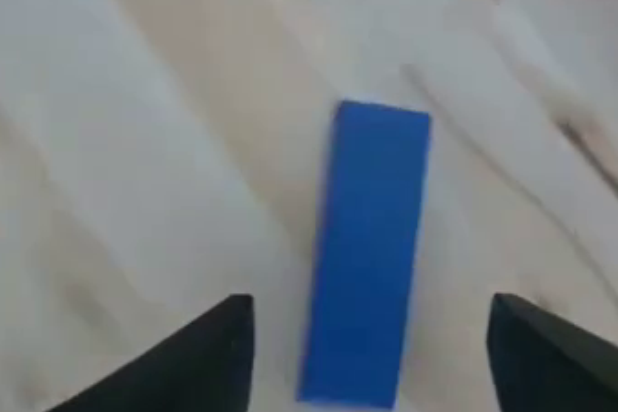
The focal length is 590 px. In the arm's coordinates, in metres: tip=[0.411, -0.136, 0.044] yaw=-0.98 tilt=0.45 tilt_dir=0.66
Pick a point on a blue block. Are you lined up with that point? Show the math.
Blue block: at (370, 210)
Where the gripper would land: (365, 308)
Offset right in the picture ~ 0.001 m
Offset up in the picture ~ 0.026 m
Picture right, in the arm's axes = (cos(yaw), sin(yaw)) = (cos(-0.98), sin(-0.98)) = (0.557, -0.830)
Picture up, in the arm's axes = (-sin(yaw), cos(yaw)) = (0.830, 0.557)
Move = offset right * picture right + offset up * picture up = 0.001 * (0.557, -0.830) + 0.026 * (0.830, 0.557) = (0.022, 0.014) m
Goal = tip + move = (0.411, -0.136) + (0.022, 0.014) = (0.433, -0.122) m
Length of the move = sqrt(0.022**2 + 0.014**2) = 0.026 m
Lined up (within 0.02 m)? 0.026 >= 0.02, so no
